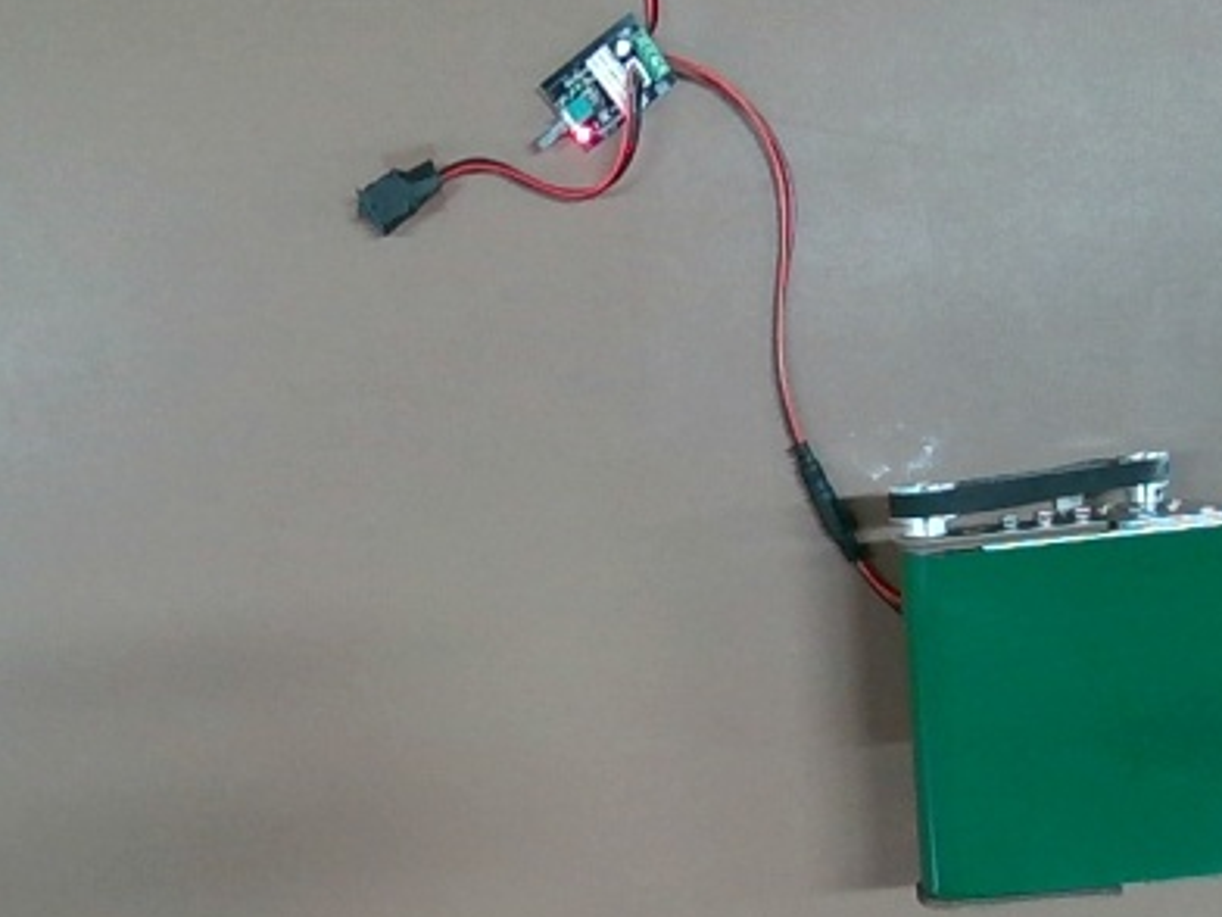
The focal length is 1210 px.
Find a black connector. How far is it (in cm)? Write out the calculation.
Location: (394, 194)
Endpoints: (367, 218), (434, 167)
Size in pixels = √((434 - 367)² + (218 - 167)²) = 84 px
True size ≈ 3.7 cm
Depth = focal length × true size / size in pixels = 1210 × 3.7 / 84 = 53.3 cm
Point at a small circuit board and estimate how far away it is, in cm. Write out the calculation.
Location: (625, 70)
Endpoints: (539, 137), (655, 47)
Size in pixels = √((655 - 539)² + (137 - 47)²) = 147 px
True size ≈ 6.1 cm
Depth = focal length × true size / size in pixels = 1210 × 6.1 / 147 = 50.2 cm
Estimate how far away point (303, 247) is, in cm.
54.7
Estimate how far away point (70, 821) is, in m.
0.601
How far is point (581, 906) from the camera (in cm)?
59.2
